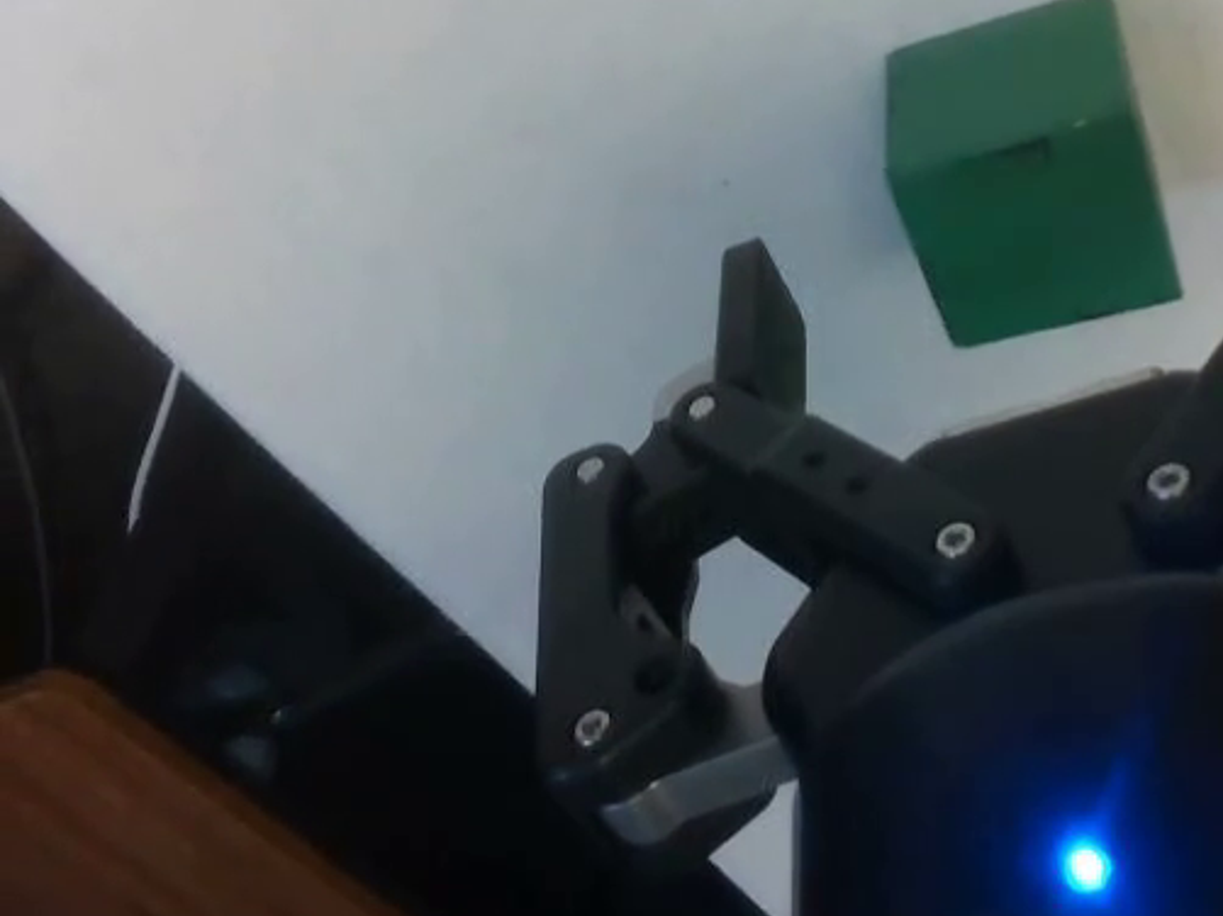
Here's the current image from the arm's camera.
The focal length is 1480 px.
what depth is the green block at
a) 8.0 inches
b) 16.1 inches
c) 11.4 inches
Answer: c
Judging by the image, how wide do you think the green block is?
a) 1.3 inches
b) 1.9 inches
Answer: b
